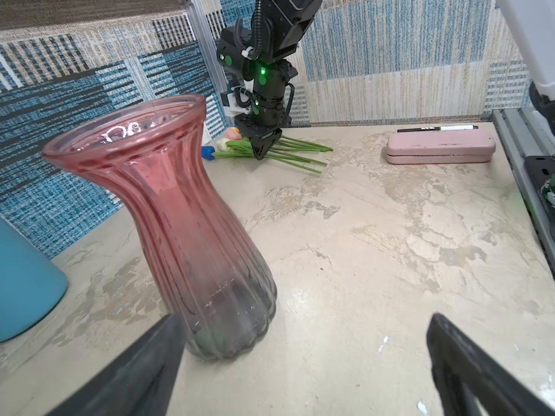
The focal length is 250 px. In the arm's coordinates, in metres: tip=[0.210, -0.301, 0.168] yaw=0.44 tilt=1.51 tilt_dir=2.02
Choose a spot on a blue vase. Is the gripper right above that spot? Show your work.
Blue vase: at (11, 284)
Spot straight below the gripper: below the image
Gap right in the image ≈ -0.380 m
Gap up in the image ≈ 0.157 m
Image right, in the arm's axes = (cos(yaw), sin(yaw)) = (cos(0.44), sin(0.44)) = (0.905, 0.426)
Image up, in the arm's axes = (-sin(yaw), cos(yaw)) = (-0.426, 0.905)
Move = gap right × image right + gap up × image up = -0.380 × (0.905, 0.426) + 0.157 × (-0.426, 0.905) = (-0.411, -0.020) m
New position = tip + move = (0.210, -0.301) + (-0.411, -0.020) = (-0.201, -0.321) m
Distance to move = √((-0.411)² + (-0.020)²) = 0.411 m
Lined up (within 0.02 m)? 0.411 ≥ 0.02, so no
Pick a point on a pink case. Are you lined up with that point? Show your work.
Pink case: at (460, 145)
Spot straight below the gripper: below the image
Gap right in the image ≈ 0.246 m
Gap up in the image ≈ 0.328 m
Image right, in the arm's axes = (cos(yaw), sin(yaw)) = (cos(0.44), sin(0.44)) = (0.905, 0.426)
Image up, in the arm's axes = (-sin(yaw), cos(yaw)) = (-0.426, 0.905)
Move = gap right × image right + gap up × image up = 0.246 × (0.905, 0.426) + 0.328 × (-0.426, 0.905) = (0.083, 0.402) m
New position = tip + move = (0.210, -0.301) + (0.083, 0.402) = (0.293, 0.101) m
Distance to move = √(0.083² + 0.402²) = 0.410 m
Lined up (within 0.02 m)? 0.410 ≥ 0.02, so no
